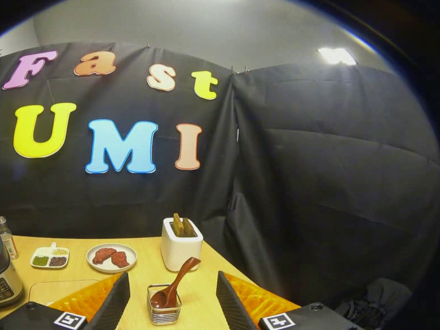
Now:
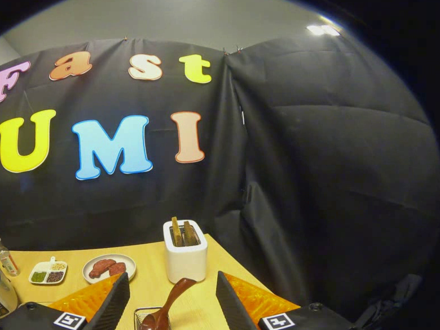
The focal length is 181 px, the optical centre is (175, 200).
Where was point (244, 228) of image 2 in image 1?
[227, 233]
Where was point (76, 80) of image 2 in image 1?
[99, 79]
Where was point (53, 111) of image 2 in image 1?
[73, 105]
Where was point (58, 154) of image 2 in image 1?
[71, 146]
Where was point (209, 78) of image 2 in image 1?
[214, 95]
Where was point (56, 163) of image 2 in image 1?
[68, 154]
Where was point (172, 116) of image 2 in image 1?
[178, 126]
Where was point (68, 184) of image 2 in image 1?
[77, 175]
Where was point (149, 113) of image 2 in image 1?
[159, 121]
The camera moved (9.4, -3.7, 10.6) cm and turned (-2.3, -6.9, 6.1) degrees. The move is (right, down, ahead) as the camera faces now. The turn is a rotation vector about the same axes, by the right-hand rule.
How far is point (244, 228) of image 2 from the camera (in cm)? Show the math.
In image 1: (227, 233)
Lens distortion: too large to triangulate
Depth by eye ~ 96.9 cm
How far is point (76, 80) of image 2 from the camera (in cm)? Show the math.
In image 1: (99, 79)
Lens distortion: too large to triangulate
Depth by eye ~ 60.0 cm
